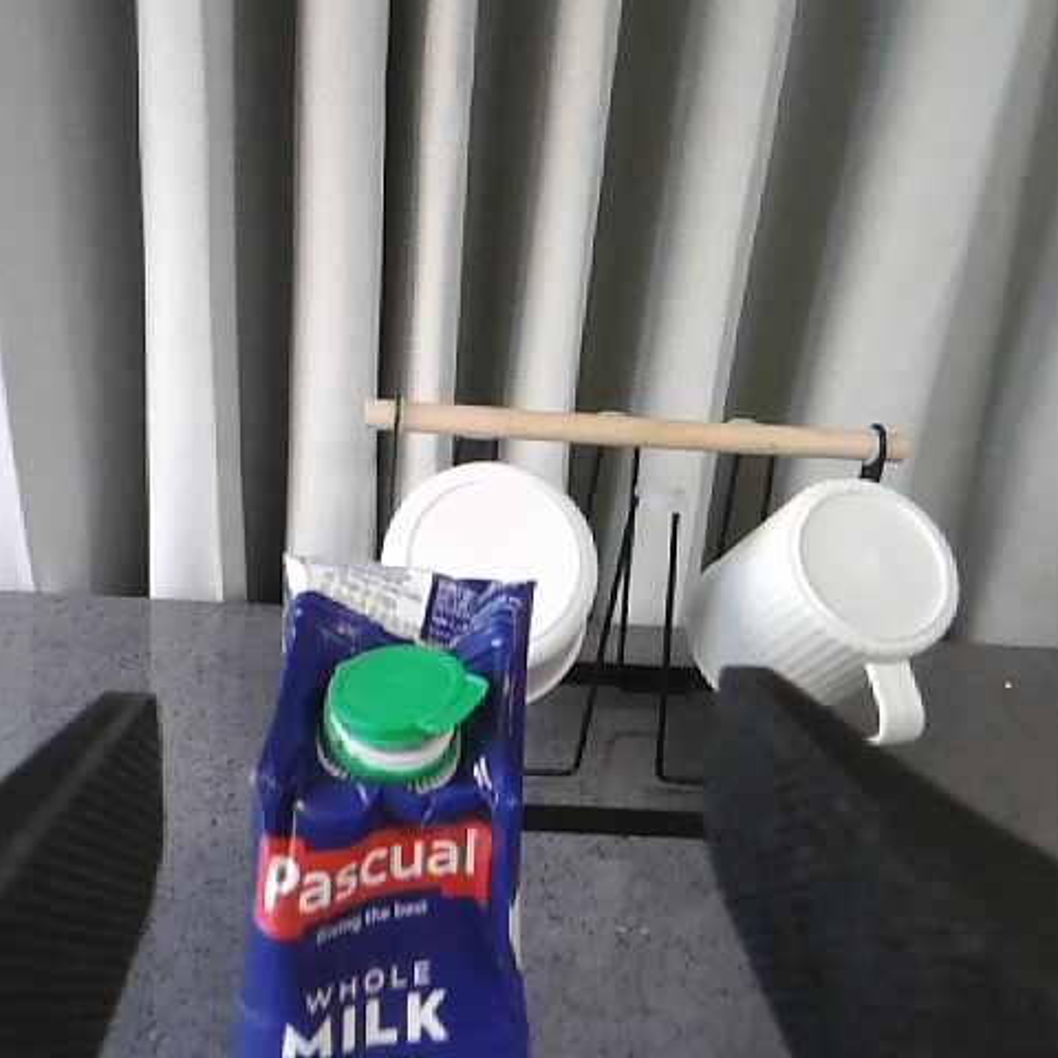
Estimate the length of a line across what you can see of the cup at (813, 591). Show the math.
Real size ≈ 9.4 cm
Edges: (721, 560), (940, 635)
Apparent size = √((940 - 721)² + (635 - 560)²) = 231 px
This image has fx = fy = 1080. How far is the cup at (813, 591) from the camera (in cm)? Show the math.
Distance from the camera = focal length × real size / apparent size = 1080 × 9.4 / 231 = 43.9 cm
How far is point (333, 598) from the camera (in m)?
0.25
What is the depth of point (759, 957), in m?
0.10
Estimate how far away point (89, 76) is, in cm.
58.3
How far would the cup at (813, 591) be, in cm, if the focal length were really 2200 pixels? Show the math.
Distance from the camera = focal length × real size / apparent size = 2200 × 9.4 / 231 = 89.5 cm
